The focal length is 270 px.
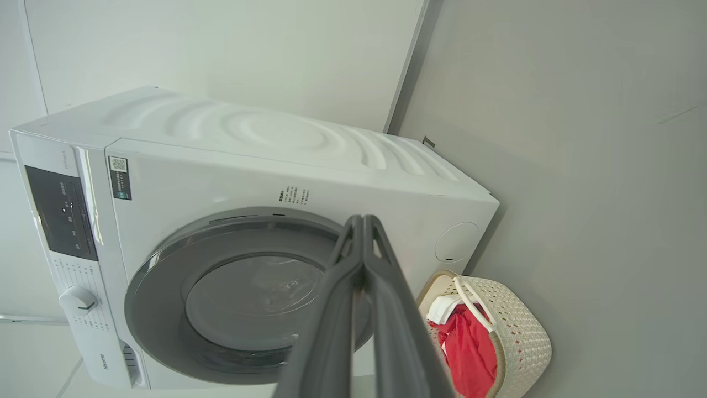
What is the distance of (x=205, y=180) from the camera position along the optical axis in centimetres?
28.5

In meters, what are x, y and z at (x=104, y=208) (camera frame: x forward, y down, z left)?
(0.288, 0.012, 0.266)

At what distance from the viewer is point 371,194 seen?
34.4 cm

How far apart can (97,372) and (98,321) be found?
0.437ft

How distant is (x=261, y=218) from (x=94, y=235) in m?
0.192

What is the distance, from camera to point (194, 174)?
11.00 inches

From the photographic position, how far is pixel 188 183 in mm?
282

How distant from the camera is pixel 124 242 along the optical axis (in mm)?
305

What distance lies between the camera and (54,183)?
0.882 feet

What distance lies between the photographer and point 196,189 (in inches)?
11.29

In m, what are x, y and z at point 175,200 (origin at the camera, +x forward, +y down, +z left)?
(0.289, 0.003, 0.186)

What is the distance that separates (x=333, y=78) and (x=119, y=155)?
0.693 meters

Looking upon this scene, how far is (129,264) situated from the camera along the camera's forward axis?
0.320 m

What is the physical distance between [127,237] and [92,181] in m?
0.070

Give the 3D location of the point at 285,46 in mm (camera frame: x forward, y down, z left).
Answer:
(790, -441, 189)

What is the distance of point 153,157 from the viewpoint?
0.274 meters

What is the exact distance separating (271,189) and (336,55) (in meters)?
0.658
